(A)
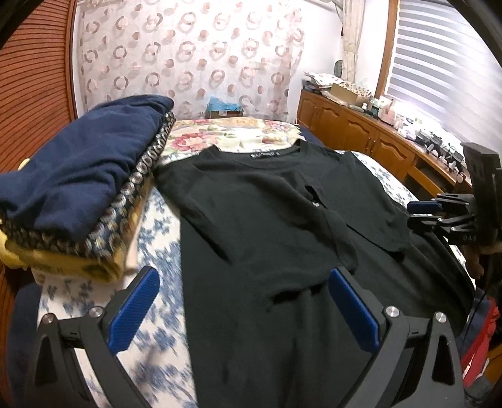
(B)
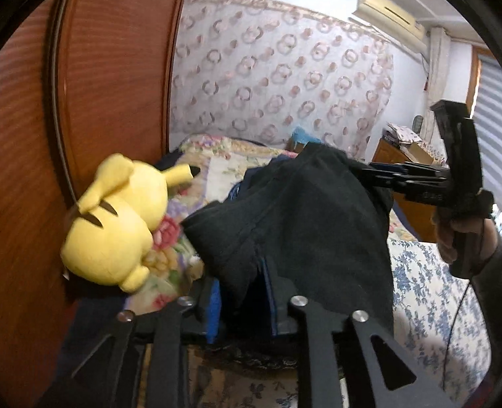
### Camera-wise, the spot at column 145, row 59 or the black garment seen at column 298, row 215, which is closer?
The black garment seen at column 298, row 215 is closest.

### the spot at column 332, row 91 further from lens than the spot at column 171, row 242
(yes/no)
Yes

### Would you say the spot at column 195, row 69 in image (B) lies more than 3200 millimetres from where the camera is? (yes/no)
No

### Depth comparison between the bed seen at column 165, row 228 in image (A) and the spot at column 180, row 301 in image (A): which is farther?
The bed seen at column 165, row 228 in image (A) sits farther back.

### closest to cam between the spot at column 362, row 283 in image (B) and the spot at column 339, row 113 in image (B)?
Going with the spot at column 362, row 283 in image (B).

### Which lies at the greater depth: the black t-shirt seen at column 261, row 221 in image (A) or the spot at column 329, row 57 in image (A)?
The spot at column 329, row 57 in image (A).

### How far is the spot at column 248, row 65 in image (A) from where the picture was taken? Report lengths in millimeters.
It's about 1700 millimetres away.

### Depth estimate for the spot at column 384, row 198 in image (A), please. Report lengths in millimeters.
Roughly 315 millimetres.

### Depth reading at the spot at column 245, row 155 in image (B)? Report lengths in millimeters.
Looks like 1188 millimetres.

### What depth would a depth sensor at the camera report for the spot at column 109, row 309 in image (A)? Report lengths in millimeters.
60 millimetres, roughly.

